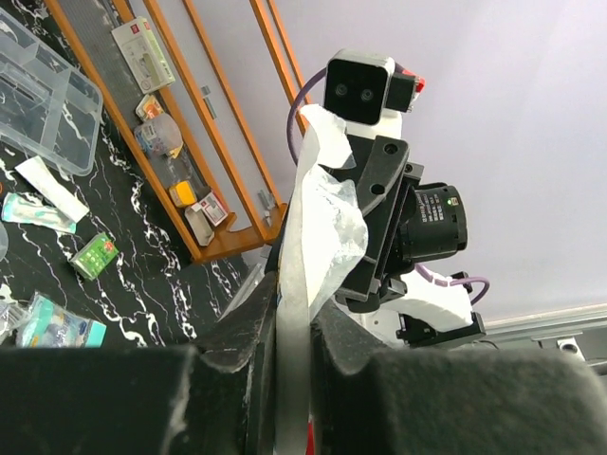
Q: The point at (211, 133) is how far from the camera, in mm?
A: 552 millimeters
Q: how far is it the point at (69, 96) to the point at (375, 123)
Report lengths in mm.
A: 446 millimeters
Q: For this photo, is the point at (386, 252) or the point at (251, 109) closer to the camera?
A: the point at (386, 252)
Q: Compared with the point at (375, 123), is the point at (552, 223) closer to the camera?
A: no
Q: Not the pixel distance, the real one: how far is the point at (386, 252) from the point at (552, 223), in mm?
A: 729 millimeters
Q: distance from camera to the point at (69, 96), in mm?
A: 496 millimeters
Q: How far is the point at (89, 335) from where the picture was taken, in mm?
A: 443 millimeters
